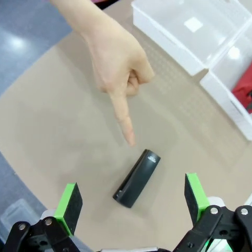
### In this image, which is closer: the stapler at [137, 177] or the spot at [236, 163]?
The stapler at [137, 177], it seems.

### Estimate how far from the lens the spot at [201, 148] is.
About 0.396 m from the camera.

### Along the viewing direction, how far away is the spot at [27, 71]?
Maybe 0.389 m.

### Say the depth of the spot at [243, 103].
About 0.371 m from the camera.

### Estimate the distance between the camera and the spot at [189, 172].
Its depth is about 0.386 m.

